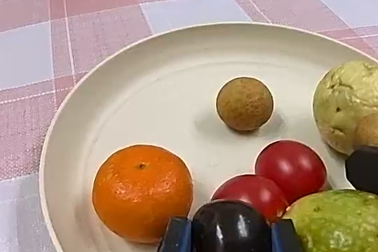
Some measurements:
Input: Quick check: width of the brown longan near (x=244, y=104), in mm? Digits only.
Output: 28
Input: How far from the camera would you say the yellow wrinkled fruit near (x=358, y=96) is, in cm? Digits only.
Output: 17
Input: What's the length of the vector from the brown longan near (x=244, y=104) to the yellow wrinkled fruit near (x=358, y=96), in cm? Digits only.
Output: 5
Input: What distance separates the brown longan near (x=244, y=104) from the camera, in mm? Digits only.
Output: 196
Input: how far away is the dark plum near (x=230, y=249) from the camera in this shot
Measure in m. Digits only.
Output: 0.11
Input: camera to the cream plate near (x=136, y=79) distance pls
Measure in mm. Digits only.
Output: 218
